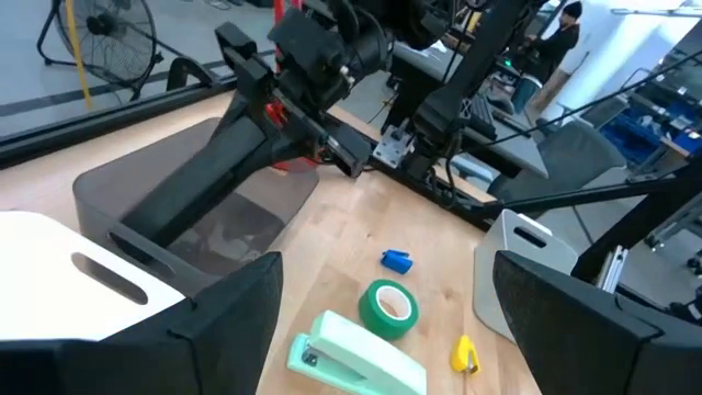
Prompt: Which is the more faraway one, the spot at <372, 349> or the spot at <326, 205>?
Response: the spot at <326, 205>

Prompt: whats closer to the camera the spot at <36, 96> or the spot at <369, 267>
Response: the spot at <369, 267>

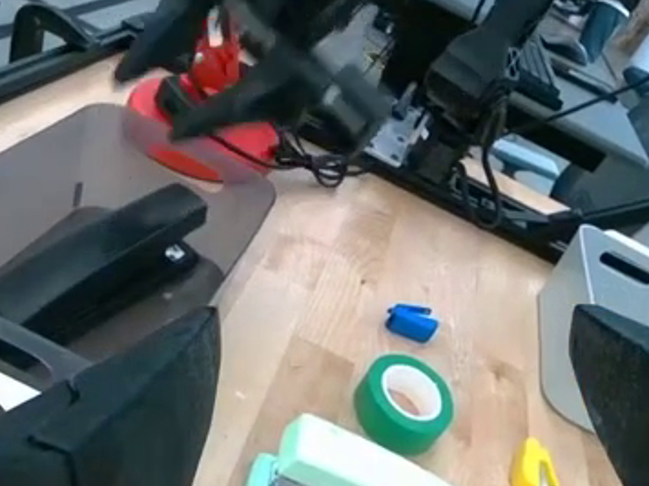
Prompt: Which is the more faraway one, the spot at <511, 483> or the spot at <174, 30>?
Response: the spot at <511, 483>

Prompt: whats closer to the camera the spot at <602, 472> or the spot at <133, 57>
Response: the spot at <133, 57>

